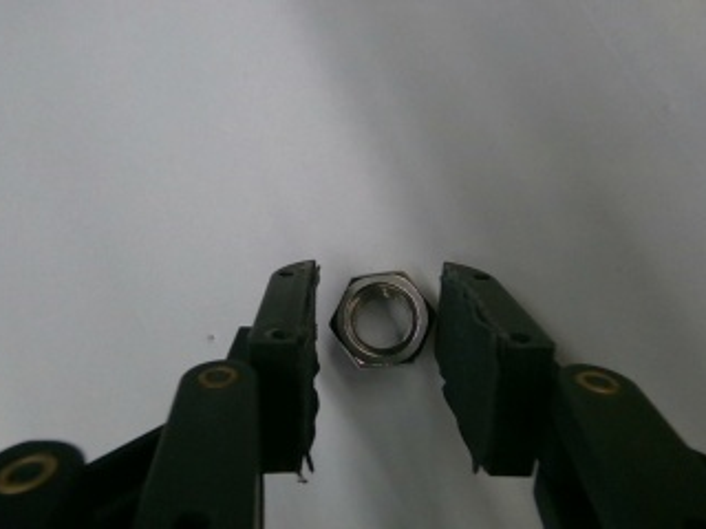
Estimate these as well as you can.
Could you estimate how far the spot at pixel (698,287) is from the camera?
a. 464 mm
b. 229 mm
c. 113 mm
c
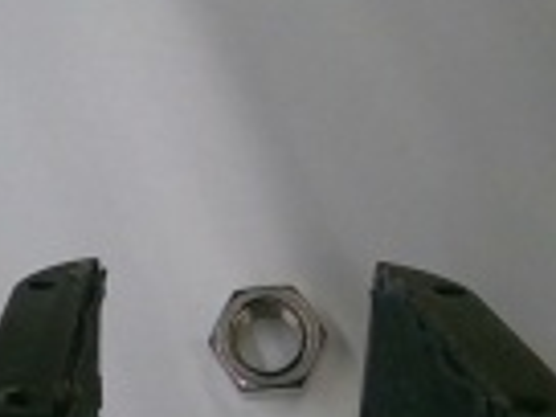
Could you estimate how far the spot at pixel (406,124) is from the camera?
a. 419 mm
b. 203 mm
b
